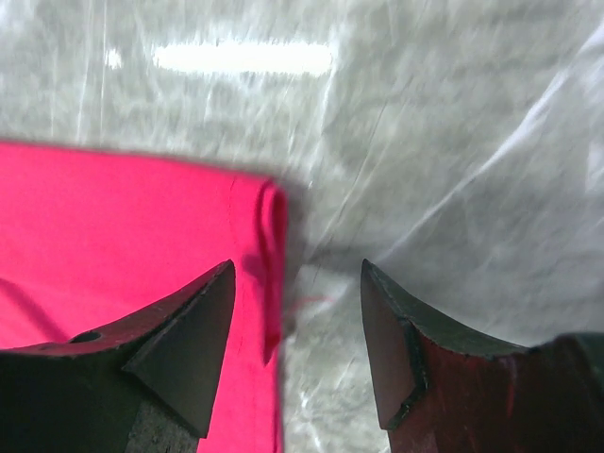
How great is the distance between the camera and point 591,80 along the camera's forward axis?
0.340 feet

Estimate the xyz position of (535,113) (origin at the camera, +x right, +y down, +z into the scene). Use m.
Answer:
(0.068, -0.034, 0.111)

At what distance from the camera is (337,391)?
18.0 cm

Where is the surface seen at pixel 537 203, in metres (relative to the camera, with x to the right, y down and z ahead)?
(0.074, -0.007, 0.120)

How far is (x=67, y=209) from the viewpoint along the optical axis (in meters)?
0.19

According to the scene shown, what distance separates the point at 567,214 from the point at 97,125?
0.20 metres

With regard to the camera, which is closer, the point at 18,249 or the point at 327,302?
the point at 327,302

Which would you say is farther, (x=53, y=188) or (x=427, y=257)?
(x=53, y=188)

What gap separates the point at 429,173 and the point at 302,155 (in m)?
0.05

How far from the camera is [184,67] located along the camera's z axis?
0.480 feet

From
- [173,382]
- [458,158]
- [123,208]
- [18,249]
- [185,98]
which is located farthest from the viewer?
[18,249]

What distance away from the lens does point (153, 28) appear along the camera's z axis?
0.476ft

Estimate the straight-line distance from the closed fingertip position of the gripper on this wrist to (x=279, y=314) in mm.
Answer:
34

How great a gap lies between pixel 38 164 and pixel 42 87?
40 millimetres

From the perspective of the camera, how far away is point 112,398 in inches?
2.36

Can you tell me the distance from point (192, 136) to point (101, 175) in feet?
0.19

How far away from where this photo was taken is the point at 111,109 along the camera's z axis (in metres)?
0.17

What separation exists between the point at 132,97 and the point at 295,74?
0.254ft

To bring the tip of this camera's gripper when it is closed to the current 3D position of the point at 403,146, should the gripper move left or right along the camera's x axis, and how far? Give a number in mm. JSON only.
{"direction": "right", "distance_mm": 38}

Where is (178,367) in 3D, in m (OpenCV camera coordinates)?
(-0.031, 0.034, 0.088)

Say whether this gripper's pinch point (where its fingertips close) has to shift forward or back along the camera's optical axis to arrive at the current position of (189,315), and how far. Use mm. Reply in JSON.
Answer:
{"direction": "back", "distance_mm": 54}

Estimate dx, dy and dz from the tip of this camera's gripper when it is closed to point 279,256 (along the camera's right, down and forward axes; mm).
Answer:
(-7, -5, 10)

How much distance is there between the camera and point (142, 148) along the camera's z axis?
0.17m

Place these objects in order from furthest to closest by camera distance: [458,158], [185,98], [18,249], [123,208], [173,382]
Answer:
[18,249] → [123,208] → [185,98] → [458,158] → [173,382]

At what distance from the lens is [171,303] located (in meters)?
0.10

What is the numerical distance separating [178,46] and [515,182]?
5.24 inches

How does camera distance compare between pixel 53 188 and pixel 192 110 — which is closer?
pixel 192 110
